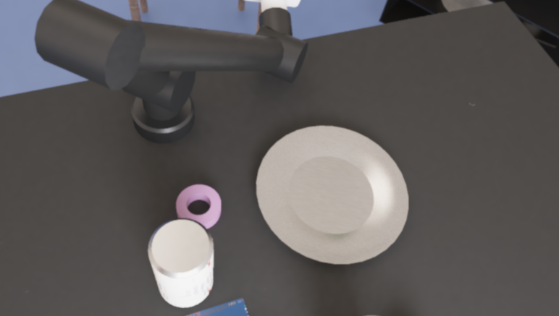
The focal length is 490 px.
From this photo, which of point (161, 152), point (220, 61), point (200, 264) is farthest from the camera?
point (161, 152)

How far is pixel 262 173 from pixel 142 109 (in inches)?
7.55

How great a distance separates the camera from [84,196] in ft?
2.12

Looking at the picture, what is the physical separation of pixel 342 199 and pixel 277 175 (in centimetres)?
9.7

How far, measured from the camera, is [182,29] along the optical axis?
547 mm

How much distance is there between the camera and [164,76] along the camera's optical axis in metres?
0.59

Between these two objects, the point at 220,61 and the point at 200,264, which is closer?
the point at 200,264

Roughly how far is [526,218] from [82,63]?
630 mm

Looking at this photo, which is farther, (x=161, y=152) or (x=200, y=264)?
(x=161, y=152)

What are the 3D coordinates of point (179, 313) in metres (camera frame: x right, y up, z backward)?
(-0.119, -0.187, -0.583)

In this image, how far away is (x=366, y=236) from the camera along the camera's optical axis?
0.65 meters

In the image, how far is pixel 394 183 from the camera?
698mm

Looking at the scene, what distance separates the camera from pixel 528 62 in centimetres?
88.4

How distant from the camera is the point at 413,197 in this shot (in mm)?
705

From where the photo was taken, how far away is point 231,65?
625 millimetres

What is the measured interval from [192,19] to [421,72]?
129.1 cm

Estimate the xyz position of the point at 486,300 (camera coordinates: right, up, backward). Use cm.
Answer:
(27.4, -18.9, -63.7)

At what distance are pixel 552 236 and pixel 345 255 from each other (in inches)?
12.54

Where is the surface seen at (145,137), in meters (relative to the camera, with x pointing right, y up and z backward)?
(-0.190, 0.030, -0.692)

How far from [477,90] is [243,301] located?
538 millimetres

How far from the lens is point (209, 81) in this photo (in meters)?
0.77

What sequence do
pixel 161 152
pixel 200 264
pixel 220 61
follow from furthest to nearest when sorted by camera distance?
pixel 161 152 → pixel 220 61 → pixel 200 264
